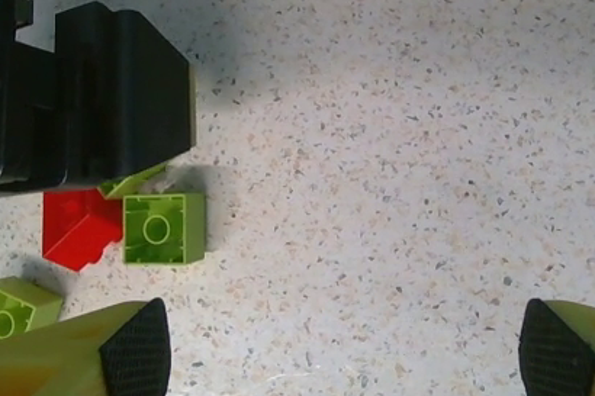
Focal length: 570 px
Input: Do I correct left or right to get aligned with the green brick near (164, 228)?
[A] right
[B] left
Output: B
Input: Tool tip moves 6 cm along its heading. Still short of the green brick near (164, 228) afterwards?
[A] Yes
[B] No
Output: A
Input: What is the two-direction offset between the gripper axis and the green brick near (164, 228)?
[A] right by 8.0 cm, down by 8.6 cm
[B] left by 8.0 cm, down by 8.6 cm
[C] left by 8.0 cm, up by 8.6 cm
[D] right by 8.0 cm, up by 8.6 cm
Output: B
